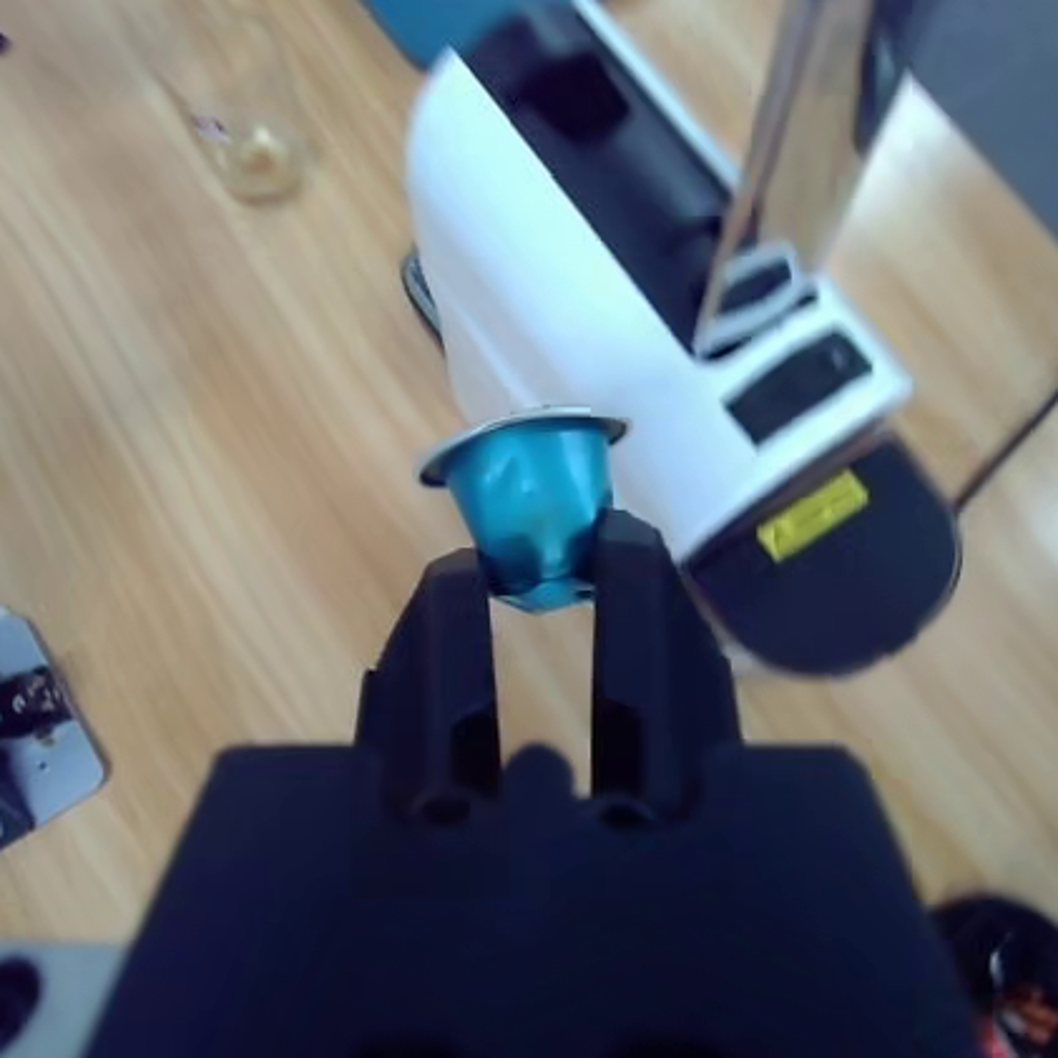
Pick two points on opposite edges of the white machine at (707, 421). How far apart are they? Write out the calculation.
Real size ~ 26.6 cm
Edge pixels: (427, 83), (897, 650)
Apparent size = sqrt((897 - 427)**2 + (650 - 83)**2) = 736 px
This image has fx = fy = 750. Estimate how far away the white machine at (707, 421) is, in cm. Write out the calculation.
Depth = focal length * real size / apparent size = 750 * 26.6 / 736 = 27.1 cm
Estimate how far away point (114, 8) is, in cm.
51.6
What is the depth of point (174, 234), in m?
0.480
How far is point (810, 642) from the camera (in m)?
0.269
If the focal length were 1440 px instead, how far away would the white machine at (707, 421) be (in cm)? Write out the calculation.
Depth = focal length * real size / apparent size = 1440 * 26.6 / 736 = 52.0 cm
